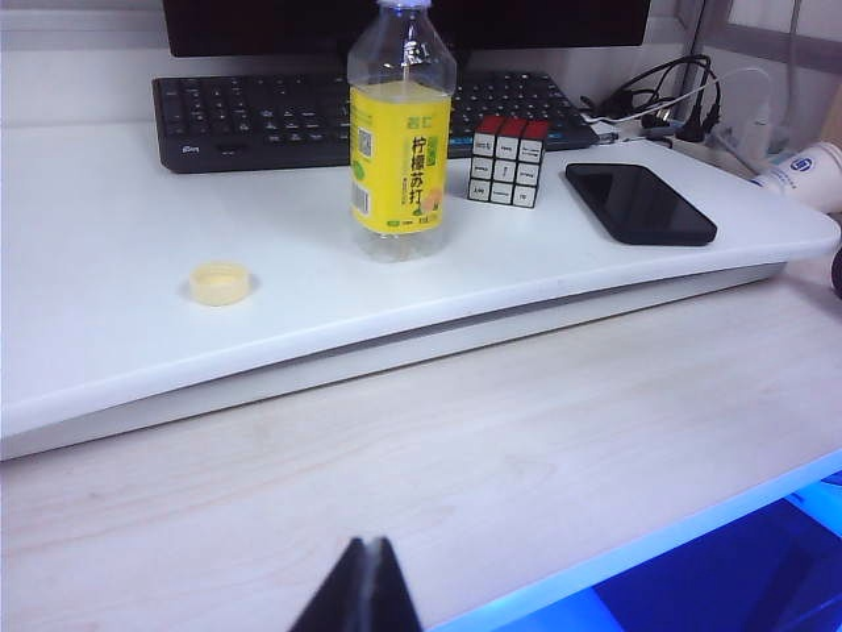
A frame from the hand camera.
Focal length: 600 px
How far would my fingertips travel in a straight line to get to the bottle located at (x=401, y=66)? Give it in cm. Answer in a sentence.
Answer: It measures 31.3 centimetres.
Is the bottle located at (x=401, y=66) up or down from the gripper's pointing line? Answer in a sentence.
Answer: You'd move up.
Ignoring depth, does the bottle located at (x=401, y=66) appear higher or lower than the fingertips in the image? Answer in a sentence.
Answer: The bottle located at (x=401, y=66) is higher in the image.
